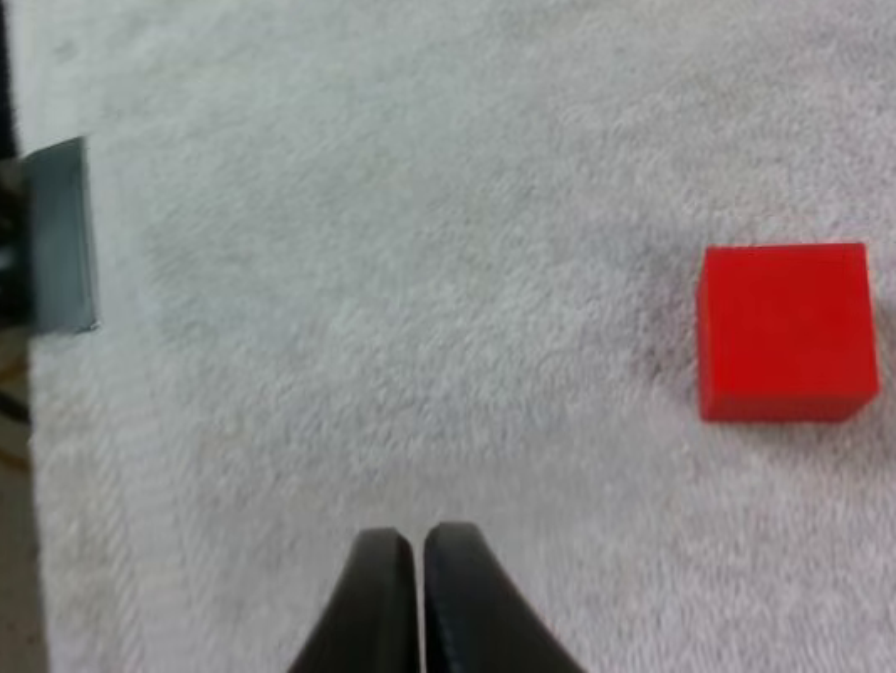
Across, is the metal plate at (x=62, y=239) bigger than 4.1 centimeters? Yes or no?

no

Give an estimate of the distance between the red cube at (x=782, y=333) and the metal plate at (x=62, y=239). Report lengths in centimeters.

22.6

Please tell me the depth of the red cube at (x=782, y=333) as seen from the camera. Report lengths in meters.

0.248

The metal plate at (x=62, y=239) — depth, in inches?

13.5

